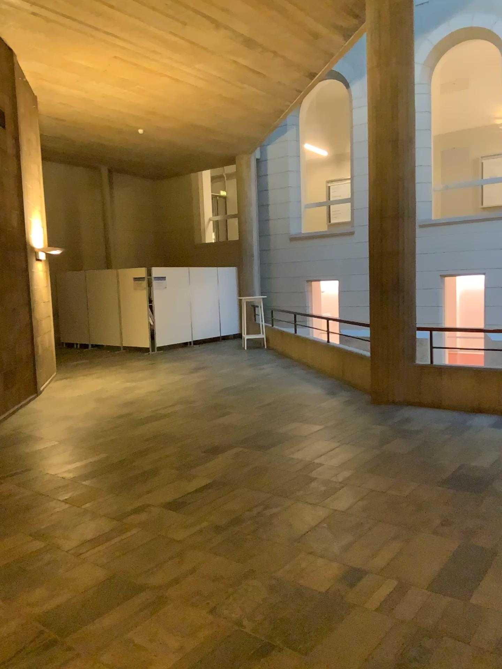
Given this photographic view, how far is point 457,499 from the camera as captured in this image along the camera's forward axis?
12.4 feet

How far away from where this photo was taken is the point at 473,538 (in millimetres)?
3209

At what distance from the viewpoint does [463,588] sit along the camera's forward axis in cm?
271

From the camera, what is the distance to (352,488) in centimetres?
402

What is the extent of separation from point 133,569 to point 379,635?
1.32 m

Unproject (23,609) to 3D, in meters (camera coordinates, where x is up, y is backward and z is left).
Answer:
(-1.35, -2.65, 1.08)

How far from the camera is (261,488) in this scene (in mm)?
4078

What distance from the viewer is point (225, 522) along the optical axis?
3.53m

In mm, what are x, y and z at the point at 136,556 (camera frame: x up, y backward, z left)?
(-1290, -3121, 640)

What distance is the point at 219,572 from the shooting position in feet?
9.60

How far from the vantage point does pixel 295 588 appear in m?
2.76

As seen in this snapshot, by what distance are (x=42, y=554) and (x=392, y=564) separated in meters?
1.96

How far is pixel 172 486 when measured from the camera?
4164 mm

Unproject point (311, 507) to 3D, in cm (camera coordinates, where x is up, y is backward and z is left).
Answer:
(-121, -373, -41)
